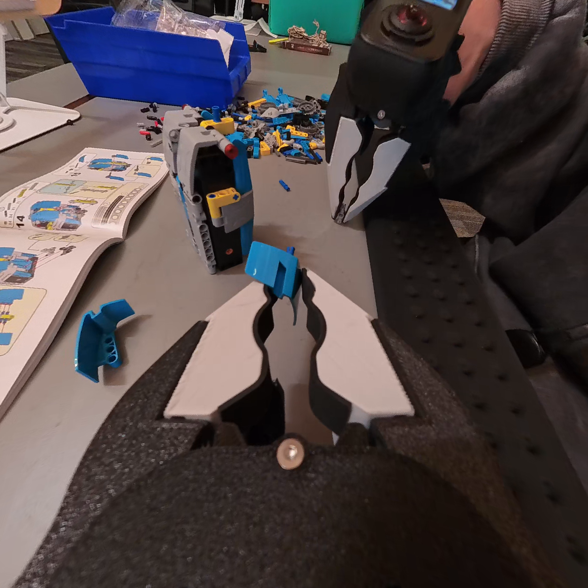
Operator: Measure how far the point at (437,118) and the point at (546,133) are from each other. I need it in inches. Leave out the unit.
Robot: 6.4
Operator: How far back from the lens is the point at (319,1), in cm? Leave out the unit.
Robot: 101.2
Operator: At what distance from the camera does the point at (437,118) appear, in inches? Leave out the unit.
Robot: 7.5
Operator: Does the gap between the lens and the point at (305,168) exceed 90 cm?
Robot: No
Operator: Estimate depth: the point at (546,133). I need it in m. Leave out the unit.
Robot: 0.252
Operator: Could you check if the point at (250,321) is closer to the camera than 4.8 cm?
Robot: No
